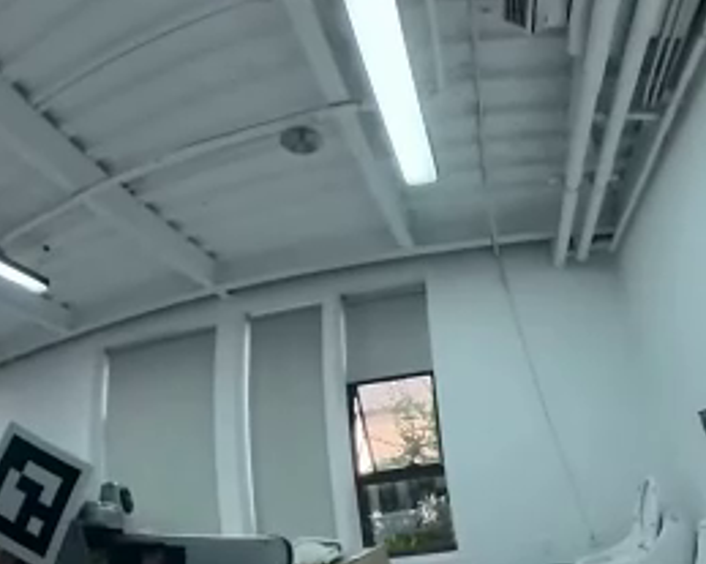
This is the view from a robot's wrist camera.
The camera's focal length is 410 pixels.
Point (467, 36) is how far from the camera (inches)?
74 in.
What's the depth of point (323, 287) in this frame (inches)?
Approximately 145 in.
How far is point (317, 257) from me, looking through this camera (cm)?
I'd say 353 cm.
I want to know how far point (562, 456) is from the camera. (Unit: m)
Around 2.33 m.
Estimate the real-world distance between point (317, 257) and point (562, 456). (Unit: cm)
The distance is about 241 cm.
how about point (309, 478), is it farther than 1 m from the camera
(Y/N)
Y
